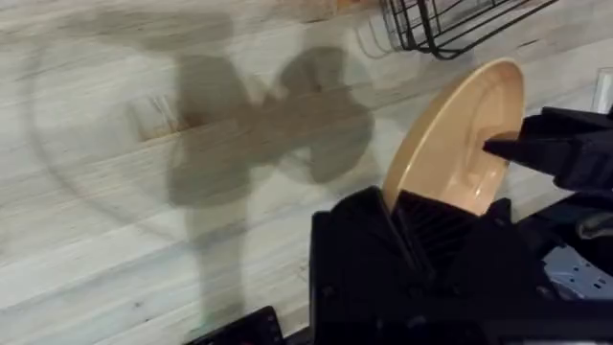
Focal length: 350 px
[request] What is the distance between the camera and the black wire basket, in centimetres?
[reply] The black wire basket appears at a camera distance of 53.5 cm.
